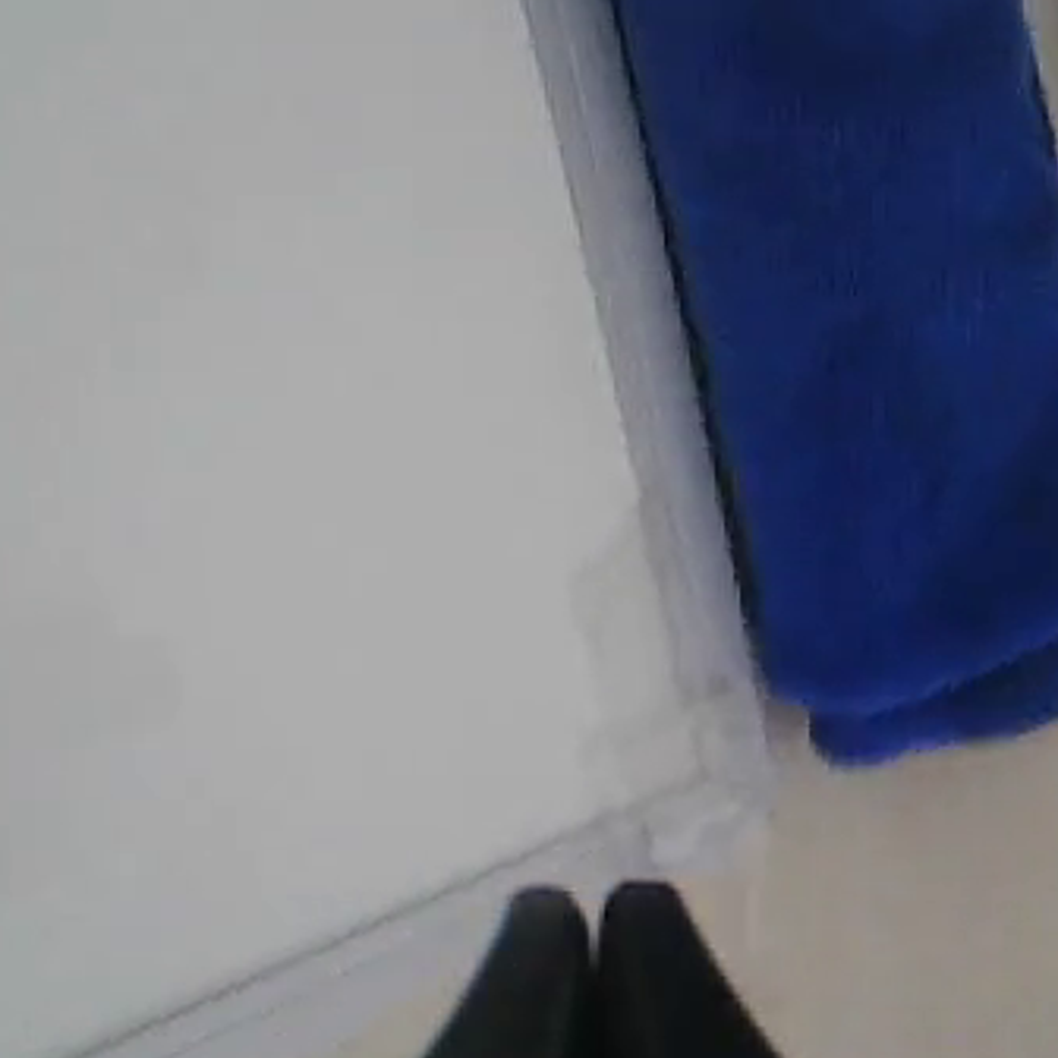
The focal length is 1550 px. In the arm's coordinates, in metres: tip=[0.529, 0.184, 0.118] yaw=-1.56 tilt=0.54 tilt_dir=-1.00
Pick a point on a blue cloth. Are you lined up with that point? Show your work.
Blue cloth: pixel (826, 42)
Going straight down, the gripper lands at: (208, 733)
Error right in the picture ≈ 0.085 m
Error up in the picture ≈ 0.105 m
Picture right, in the arm's axes = (cos(yaw), sin(yaw)) = (cos(-1.56), sin(-1.56)) = (0.011, -1.000)
Picture up, in the arm's axes = (-sin(yaw), cos(yaw)) = (1.000, 0.011)
Move = error right × picture right + error up × picture up = 0.085 × (0.011, -1.000) + 0.105 × (1.000, 0.011) = (0.106, -0.084) m
Goal = tip + move = (0.529, 0.184) + (0.106, -0.084) = (0.635, 0.100) m
Length of the move = √(0.106² + (-0.084)²) = 0.135 m
Lined up (within 0.02 m)? 0.135 ≥ 0.02, so no
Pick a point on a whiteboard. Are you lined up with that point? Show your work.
Whiteboard: pixel (143, 536)
Going straight down, the gripper lands at: (208, 733)
Error right in the picture ≈ -0.010 m
Error up in the picture ≈ 0.029 m
Picture right, in the arm's axes = (cos(yaw), sin(yaw)) = (cos(-1.56), sin(-1.56)) = (0.011, -1.000)
Picture up, in the arm's axes = (-sin(yaw), cos(yaw)) = (1.000, 0.011)
Move = error right × picture right + error up × picture up = -0.010 × (0.011, -1.000) + 0.029 × (1.000, 0.011) = (0.029, 0.010) m
Goal = tip + move = (0.529, 0.184) + (0.029, 0.010) = (0.558, 0.194) m
Length of the move = √(0.029² + 0.010²) = 0.031 m
Lined up (within 0.02 m)? 0.031 ≥ 0.02, so no
